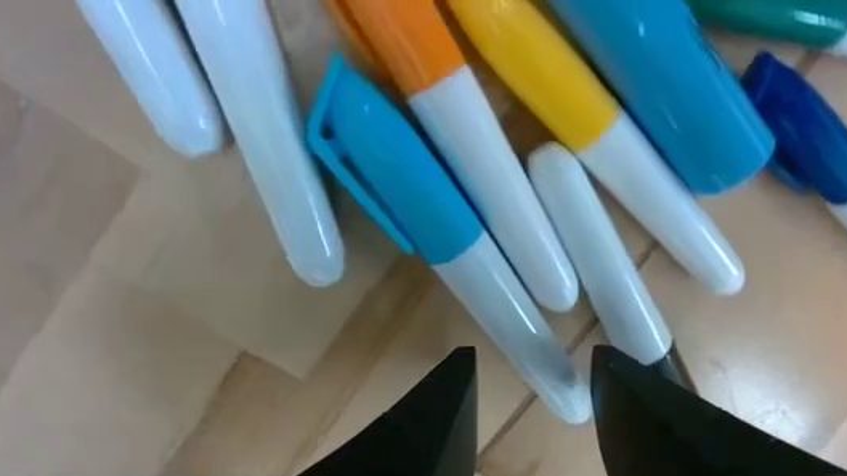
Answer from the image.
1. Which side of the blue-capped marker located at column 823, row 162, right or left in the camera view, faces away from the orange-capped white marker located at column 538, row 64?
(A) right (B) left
A
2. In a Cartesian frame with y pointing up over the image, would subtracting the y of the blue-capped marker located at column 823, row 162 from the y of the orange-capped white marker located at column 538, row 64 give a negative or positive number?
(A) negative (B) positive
B
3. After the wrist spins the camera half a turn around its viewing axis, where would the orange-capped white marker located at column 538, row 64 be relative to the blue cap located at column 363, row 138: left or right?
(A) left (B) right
A
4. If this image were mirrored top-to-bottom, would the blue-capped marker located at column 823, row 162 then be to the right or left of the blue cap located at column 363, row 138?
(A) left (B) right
B
